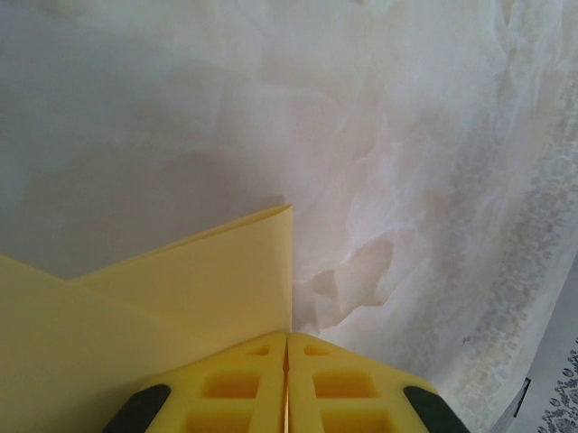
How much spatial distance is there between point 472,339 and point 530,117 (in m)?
0.145

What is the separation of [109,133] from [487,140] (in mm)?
148

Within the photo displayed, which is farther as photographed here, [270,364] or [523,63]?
[523,63]

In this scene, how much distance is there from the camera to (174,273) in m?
0.064

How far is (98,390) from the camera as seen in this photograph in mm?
61

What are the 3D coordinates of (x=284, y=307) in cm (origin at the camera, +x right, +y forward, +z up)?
(0.0, 8.6, -2.1)

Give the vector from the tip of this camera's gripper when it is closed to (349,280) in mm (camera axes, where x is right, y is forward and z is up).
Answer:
(19, 13, 16)

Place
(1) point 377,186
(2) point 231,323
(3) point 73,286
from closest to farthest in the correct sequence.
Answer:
(3) point 73,286 → (2) point 231,323 → (1) point 377,186

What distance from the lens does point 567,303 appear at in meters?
0.576

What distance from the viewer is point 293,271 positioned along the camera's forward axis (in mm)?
88

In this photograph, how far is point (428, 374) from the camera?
193 millimetres

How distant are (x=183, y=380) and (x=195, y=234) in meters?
0.027

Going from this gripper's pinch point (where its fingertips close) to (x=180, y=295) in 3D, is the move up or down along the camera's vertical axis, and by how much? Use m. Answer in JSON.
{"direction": "up", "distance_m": 0.020}

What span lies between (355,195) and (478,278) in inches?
5.73

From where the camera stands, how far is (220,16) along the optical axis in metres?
0.056

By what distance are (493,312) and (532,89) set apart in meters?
0.161

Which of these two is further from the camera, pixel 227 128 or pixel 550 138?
pixel 550 138

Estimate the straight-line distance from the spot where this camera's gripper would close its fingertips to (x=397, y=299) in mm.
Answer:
59

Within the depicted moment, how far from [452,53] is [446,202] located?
55 millimetres

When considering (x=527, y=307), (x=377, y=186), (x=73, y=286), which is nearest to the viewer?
(x=73, y=286)

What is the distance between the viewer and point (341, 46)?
0.249 ft

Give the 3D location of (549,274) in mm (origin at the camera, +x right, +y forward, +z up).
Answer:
(302, 398, -62)

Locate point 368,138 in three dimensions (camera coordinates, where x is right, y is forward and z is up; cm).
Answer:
(2.2, 9.2, 2.1)

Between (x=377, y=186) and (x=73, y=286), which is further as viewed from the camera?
(x=377, y=186)

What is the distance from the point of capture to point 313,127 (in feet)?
0.254

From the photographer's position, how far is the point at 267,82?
66mm

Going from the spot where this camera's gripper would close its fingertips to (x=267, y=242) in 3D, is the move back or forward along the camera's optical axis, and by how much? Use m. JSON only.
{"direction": "back", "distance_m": 0.017}
